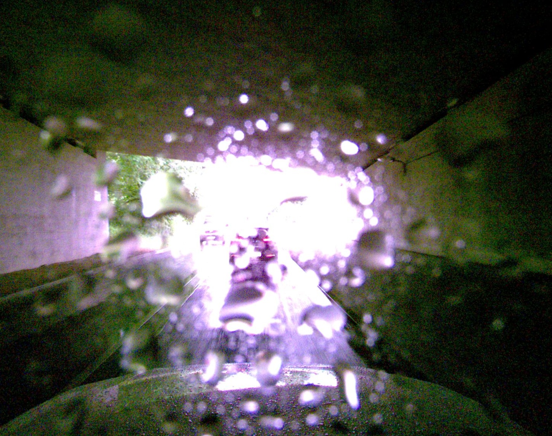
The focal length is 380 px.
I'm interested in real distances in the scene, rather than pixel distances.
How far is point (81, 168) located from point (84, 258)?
3949 millimetres

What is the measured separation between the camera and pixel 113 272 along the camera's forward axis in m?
11.4

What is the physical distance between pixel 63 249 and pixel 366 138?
44.4 ft

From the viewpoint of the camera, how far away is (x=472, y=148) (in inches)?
454

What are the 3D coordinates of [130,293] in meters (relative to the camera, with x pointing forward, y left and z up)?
(8.09, 3.23, -1.65)

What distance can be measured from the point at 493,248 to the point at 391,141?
8.07 m

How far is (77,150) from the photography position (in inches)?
617

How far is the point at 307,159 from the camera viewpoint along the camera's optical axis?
832 inches

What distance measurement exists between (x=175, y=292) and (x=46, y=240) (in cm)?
780

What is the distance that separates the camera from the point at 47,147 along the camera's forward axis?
1324cm

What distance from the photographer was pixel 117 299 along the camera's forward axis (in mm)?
7436

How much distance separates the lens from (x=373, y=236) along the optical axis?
20785mm

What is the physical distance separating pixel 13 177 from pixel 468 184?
1399 cm

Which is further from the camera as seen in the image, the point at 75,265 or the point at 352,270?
the point at 75,265

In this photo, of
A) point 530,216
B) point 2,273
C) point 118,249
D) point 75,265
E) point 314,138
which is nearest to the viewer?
point 530,216

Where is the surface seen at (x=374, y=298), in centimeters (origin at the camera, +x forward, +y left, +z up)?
(686, -174, -142)

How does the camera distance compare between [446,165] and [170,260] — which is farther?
[170,260]

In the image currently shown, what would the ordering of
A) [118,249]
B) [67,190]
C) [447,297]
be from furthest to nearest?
[118,249] → [67,190] → [447,297]

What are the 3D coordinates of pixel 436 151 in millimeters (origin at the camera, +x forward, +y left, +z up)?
(13643, -5570, 2302)

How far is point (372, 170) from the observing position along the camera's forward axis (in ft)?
67.8

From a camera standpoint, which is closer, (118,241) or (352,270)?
(352,270)

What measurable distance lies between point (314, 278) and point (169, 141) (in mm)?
10297

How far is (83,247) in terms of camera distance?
16.0 meters
